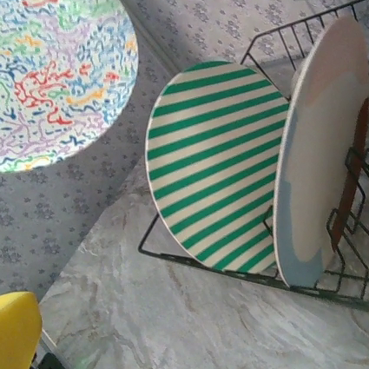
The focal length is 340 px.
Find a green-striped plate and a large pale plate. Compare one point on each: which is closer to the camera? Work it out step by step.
Green-striped plate: pixel (215, 167), depth: about 38.0 cm
Large pale plate: pixel (318, 159), depth: about 29.2 cm
Comparison: 29.2 < 38.0
Closer to the camera: large pale plate
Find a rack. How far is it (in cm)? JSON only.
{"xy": [252, 277], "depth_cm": 32.2}
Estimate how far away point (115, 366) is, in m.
0.497
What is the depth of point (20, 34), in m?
0.351
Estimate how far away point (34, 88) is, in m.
0.344
